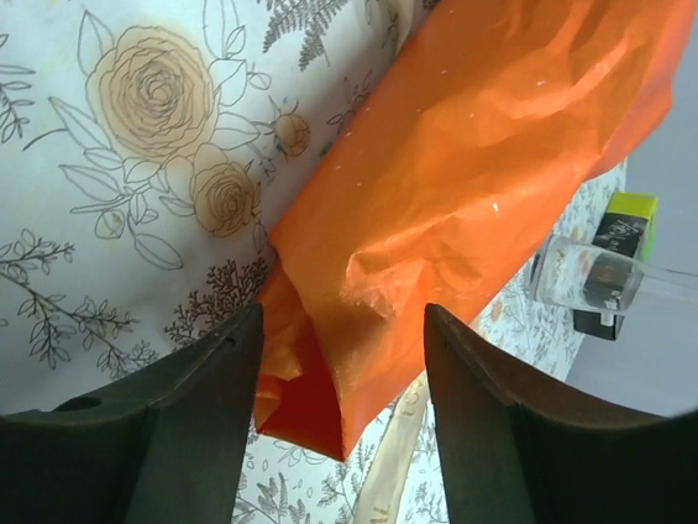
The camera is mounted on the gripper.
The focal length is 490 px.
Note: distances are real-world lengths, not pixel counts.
est. distance point (292, 415) to point (552, 341):
50.0 cm
far object point (292, 415) vs point (552, 341):
Point (552, 341)
true distance point (41, 188) to point (659, 16):
24.2 cm
